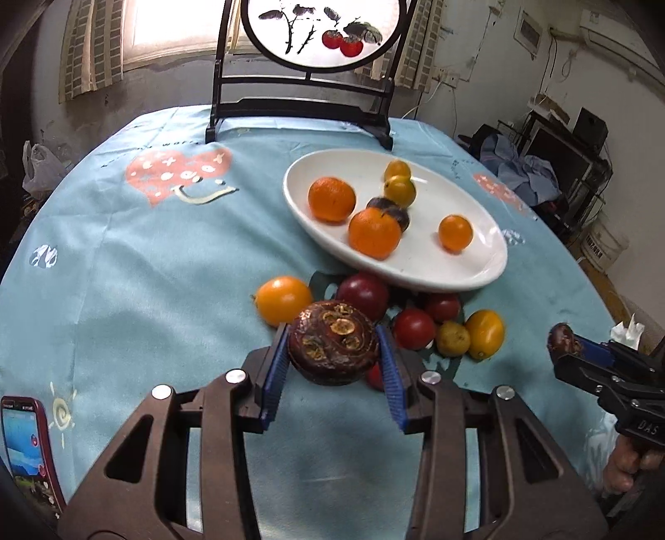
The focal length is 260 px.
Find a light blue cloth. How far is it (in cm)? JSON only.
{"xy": [132, 298], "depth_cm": 15.0}
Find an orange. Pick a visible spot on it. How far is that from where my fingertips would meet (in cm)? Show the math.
Where the fingertips would meet: pixel (332, 330), depth ≈ 13.1 cm
Orange: pixel (331, 197), depth ≈ 22.4 cm
Forward = object depth - fingertip depth = 22.4 - 13.1 = 9.3 cm
Right of the fingertips ≈ -0.1 cm
Down from the fingertips ≈ -9.4 cm
Distance = √(forward² + right² + down²) = √(9.3² + (-0.1)² + (-9.4)²) = 13.2 cm
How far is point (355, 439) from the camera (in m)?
0.13
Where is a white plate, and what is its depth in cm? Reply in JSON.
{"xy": [419, 265], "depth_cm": 22.7}
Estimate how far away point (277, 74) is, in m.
0.83
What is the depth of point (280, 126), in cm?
45.0
